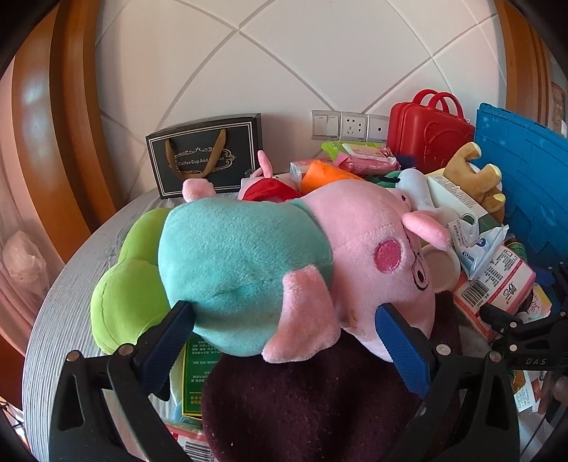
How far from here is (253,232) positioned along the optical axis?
0.102 metres

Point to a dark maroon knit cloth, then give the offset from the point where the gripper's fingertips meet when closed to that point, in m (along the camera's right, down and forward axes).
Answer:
(305, 402), offset (0.014, 0.061, -0.027)

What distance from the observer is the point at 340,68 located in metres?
0.440

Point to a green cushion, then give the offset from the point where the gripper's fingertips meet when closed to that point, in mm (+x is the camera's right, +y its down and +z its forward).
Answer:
[124,295], offset (-137, 13, 18)

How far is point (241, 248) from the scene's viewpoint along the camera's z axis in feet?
0.324

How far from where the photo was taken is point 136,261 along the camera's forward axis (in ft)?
0.613

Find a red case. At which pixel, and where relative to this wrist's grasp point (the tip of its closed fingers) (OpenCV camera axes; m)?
(430, 132), offset (0.363, -0.302, 0.268)

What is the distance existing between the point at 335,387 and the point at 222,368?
7.4 cm

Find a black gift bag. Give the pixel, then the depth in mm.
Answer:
[209,153], 449 mm

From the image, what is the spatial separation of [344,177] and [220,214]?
0.871 feet

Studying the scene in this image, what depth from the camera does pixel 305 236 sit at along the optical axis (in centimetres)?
10.7

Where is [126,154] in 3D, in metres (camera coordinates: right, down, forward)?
(-0.491, -0.271, 0.518)

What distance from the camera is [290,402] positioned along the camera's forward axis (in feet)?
0.341

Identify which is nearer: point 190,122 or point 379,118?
point 190,122

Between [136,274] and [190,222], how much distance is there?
0.117m

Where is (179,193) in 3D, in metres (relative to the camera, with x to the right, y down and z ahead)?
(-0.266, -0.121, 0.506)

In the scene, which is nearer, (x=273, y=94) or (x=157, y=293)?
(x=157, y=293)

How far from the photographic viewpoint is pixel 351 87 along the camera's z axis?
47.6 cm

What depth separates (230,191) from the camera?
0.509 m

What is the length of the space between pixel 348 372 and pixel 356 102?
0.635 metres

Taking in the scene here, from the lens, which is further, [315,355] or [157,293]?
[157,293]
